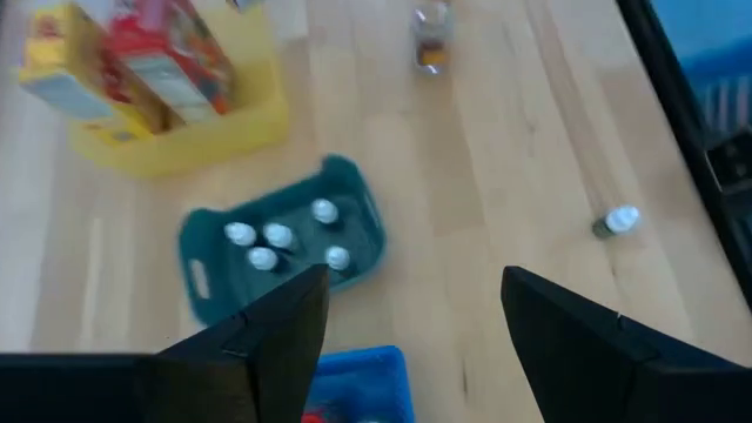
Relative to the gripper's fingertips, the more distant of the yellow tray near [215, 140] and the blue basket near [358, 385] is the yellow tray.
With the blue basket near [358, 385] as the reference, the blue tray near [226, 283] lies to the left in the picture.
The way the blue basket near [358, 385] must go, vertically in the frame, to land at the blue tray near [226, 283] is up.
